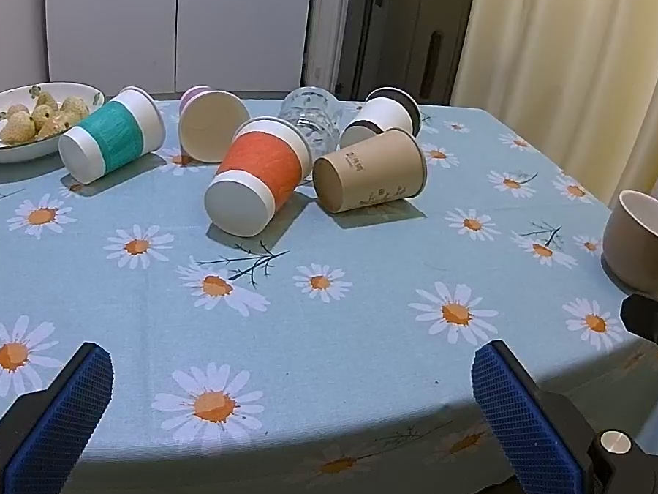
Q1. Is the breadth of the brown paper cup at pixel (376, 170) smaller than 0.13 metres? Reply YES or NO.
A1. YES.

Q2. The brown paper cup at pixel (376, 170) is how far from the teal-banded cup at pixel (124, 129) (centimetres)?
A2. It comes to 23.7 centimetres.

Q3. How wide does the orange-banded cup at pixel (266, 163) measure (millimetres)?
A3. 62 millimetres or so.

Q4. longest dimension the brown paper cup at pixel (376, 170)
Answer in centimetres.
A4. Probably 10.5 centimetres.

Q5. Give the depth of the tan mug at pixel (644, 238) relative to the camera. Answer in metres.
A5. The tan mug at pixel (644, 238) sits about 0.321 metres away.

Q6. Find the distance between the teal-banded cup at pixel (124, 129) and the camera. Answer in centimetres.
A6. The depth is 40.3 centimetres.

